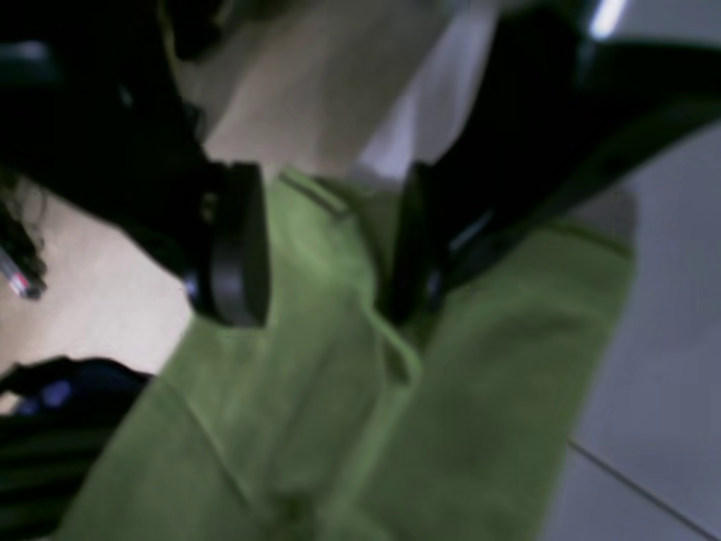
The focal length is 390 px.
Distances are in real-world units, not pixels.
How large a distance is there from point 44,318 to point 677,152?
64.88 inches

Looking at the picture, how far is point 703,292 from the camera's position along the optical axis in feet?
0.43

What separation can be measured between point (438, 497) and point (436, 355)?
0.04 meters

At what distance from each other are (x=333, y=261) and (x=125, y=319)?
124.5 centimetres

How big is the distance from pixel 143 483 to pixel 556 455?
0.15 m

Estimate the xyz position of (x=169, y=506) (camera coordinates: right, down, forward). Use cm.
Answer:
(-7.6, 9.3, 15.3)

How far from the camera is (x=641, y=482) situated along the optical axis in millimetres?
119

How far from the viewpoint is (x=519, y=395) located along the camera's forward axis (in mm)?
128

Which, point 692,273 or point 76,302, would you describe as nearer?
point 692,273

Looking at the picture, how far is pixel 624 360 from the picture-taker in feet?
0.43

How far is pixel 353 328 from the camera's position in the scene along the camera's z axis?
149 millimetres

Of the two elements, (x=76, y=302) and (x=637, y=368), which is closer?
(x=637, y=368)

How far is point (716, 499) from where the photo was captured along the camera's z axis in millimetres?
112

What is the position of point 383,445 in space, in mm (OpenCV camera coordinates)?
(7, 59, 132)

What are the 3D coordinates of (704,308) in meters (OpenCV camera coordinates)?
(0.102, 0.011, 0.129)

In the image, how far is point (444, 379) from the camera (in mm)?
132

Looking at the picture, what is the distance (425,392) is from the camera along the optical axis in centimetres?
13.2

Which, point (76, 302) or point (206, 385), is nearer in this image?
point (206, 385)

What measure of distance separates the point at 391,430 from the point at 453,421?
0.02 meters

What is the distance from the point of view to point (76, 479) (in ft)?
0.81

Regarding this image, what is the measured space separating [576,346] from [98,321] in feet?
4.60
